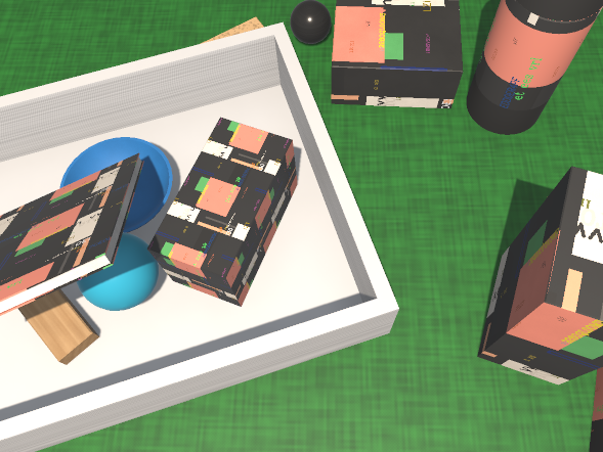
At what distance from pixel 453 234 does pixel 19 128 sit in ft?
1.388

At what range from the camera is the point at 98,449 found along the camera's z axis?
1.430 ft

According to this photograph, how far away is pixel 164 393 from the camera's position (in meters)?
0.399

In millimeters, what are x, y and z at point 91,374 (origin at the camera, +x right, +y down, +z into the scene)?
(-177, 126, 459)

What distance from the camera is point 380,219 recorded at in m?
0.510

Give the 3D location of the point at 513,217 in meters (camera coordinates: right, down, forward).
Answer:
(0.200, -0.008, 0.504)

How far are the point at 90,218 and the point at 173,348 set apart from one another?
0.464 ft

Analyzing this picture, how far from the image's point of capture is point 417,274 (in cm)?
48.5

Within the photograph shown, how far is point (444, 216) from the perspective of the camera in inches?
19.99

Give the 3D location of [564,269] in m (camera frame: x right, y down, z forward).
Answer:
(0.156, 0.026, 0.315)

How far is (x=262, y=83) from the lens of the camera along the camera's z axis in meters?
0.569

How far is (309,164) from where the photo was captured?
0.536 metres

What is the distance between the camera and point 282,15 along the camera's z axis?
62.6 centimetres

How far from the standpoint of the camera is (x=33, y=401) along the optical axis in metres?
0.452

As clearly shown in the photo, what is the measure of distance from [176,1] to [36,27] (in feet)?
0.538
